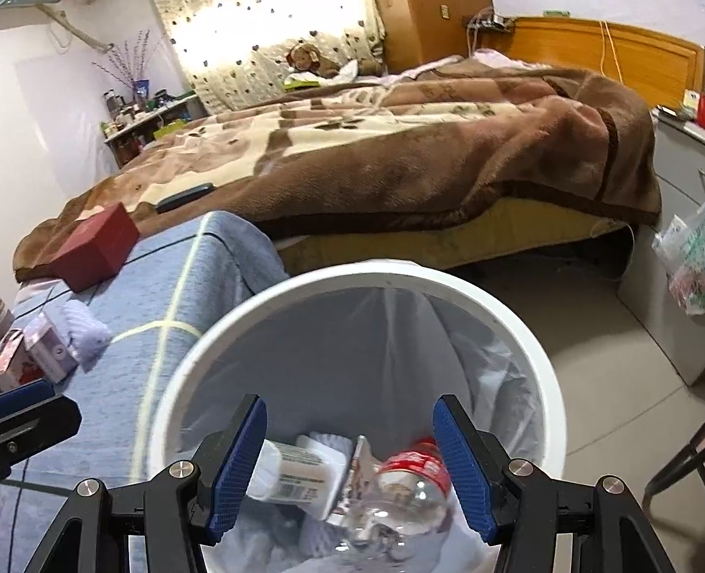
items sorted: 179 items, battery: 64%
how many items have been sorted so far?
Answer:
179 items
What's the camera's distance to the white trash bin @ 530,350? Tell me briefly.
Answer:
170 millimetres, roughly.
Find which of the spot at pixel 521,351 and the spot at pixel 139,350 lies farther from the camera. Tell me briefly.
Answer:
Looks like the spot at pixel 139,350.
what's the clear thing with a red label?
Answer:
a plastic bottle
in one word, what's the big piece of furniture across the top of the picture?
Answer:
bed
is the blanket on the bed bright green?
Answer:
no, it's brown and cream
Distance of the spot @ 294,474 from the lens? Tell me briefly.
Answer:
Around 212 millimetres.
